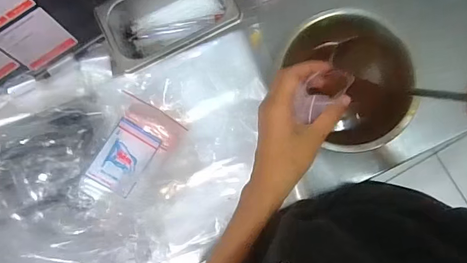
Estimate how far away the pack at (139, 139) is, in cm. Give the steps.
Edges: (141, 99), (93, 200)
Actual size ≈ 14.5 cm
Apparent size = sqrt((141 - 93)^2 + (200 - 99)^2) = 112 px
Focal length ≈ 400 px
Depth = focal length * actual size / apparent size = 400 * 14.5 / 112 = 51.8 cm
